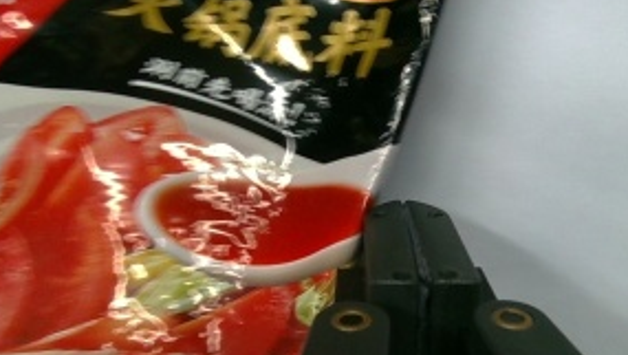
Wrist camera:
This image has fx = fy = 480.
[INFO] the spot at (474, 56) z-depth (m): 0.137
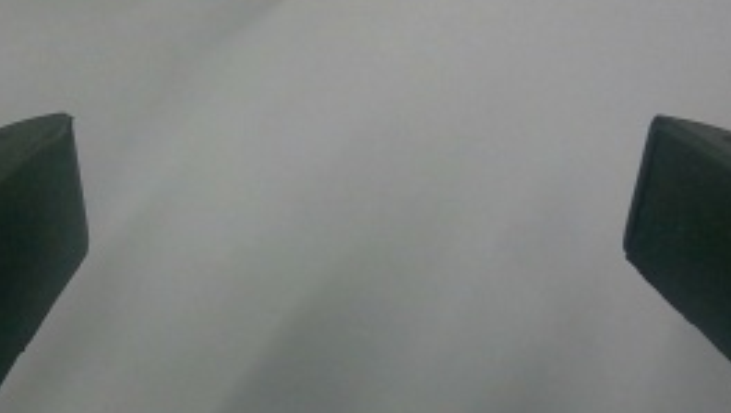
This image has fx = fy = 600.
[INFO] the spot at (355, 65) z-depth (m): 0.176
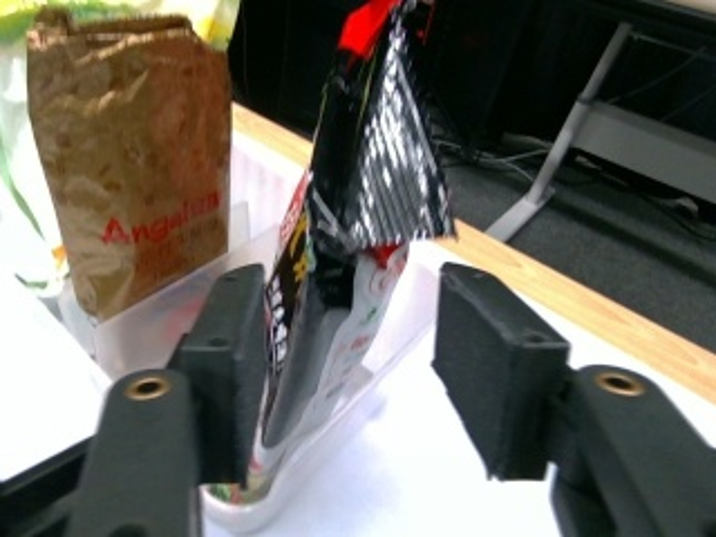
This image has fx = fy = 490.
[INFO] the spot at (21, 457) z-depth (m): 0.226
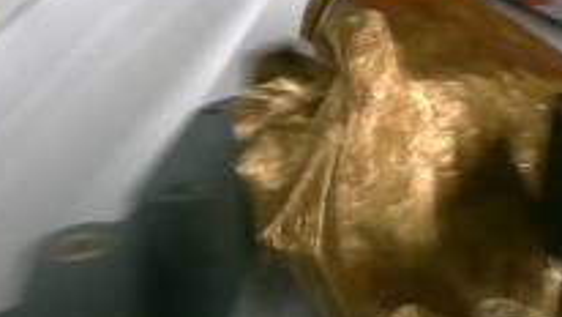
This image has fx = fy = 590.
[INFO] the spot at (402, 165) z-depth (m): 0.085
